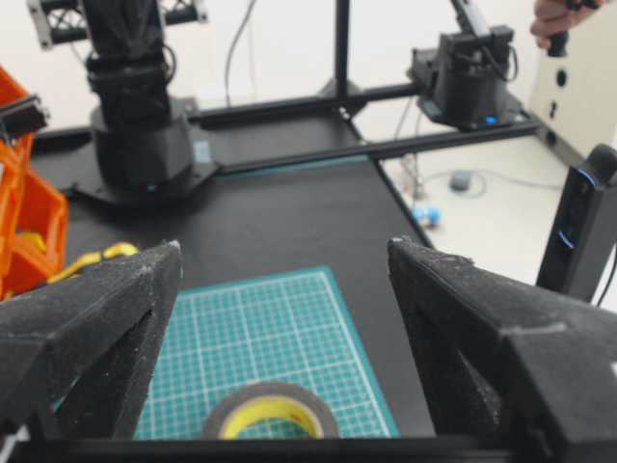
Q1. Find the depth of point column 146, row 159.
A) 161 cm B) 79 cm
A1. B)

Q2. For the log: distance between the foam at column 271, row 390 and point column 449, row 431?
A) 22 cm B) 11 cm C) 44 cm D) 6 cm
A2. C)

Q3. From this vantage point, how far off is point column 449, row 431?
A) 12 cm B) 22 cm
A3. A)

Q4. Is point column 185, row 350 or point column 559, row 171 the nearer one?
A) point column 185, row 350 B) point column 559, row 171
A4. A)

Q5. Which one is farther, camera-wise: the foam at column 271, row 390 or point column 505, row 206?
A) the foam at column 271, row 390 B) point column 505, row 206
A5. B)

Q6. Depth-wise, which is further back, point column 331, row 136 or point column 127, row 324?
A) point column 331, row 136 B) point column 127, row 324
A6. A)

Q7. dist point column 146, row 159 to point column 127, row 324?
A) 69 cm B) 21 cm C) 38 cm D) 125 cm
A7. A)

